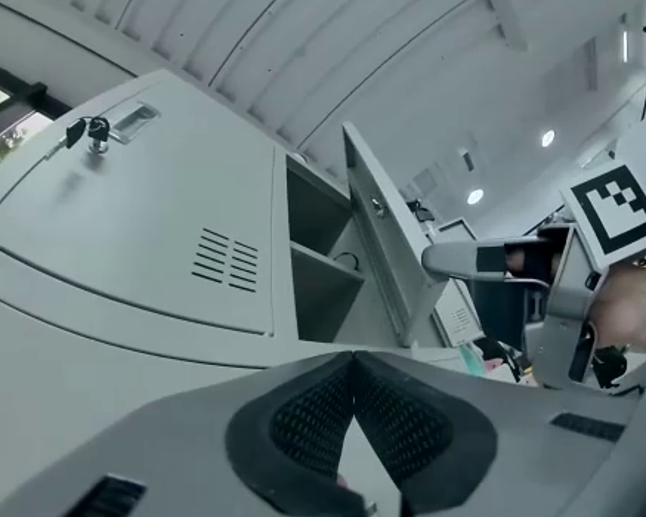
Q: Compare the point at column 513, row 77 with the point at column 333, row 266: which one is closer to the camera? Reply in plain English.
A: Of the point at column 513, row 77 and the point at column 333, row 266, the shallower in depth is the point at column 333, row 266.
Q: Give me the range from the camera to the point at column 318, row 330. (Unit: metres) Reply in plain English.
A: The distance from the camera to the point at column 318, row 330 comes out to 0.593m.
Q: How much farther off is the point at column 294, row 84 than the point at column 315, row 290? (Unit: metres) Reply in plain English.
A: Behind the point at column 315, row 290, at a greater camera distance, sits the point at column 294, row 84, by 0.682m.
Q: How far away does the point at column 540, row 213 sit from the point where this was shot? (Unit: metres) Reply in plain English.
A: The camera is separated from the point at column 540, row 213 by 4.460m.
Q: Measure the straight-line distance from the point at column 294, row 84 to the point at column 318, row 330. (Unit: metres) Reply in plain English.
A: The straight-line distance between the point at column 294, row 84 and the point at column 318, row 330 is 1.465m.
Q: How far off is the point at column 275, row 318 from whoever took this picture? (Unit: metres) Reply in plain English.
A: From the viewpoint of this photo, the point at column 275, row 318 is 0.234m away.
